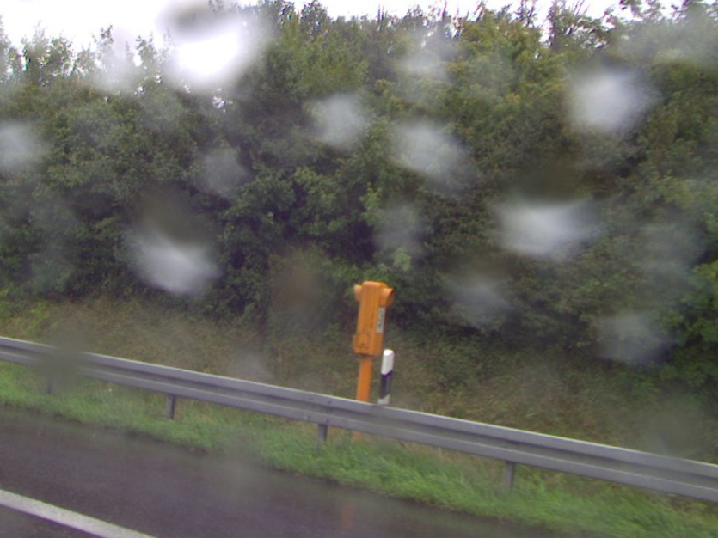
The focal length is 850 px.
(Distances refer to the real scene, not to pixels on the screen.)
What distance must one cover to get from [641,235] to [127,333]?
832 cm

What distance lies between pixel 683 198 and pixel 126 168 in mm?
9146

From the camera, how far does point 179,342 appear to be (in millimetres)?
14413

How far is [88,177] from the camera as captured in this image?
1561cm

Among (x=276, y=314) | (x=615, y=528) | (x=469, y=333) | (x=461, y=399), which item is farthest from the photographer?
(x=276, y=314)

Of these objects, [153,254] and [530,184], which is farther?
[153,254]

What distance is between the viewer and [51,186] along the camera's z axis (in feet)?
52.0

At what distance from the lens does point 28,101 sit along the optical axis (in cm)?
1708

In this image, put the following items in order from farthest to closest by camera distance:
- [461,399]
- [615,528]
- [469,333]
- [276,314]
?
[276,314] → [469,333] → [461,399] → [615,528]

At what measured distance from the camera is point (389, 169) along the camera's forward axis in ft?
43.5

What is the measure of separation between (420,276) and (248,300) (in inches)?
137

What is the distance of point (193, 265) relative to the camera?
15519 mm

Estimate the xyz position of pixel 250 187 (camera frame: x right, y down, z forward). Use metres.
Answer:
(-1.84, -1.31, 14.17)

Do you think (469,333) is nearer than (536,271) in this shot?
No

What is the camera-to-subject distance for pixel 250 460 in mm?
8889

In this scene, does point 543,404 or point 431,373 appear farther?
point 431,373

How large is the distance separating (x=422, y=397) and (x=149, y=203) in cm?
640

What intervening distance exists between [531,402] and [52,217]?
10120 mm

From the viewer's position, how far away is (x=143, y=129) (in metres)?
16.3

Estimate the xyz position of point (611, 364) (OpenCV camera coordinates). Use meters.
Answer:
(3.50, 1.32, 12.76)

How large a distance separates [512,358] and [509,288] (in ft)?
3.41

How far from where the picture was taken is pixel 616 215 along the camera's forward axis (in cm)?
1188

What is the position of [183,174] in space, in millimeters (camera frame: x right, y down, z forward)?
(-3122, -1630, 14878)
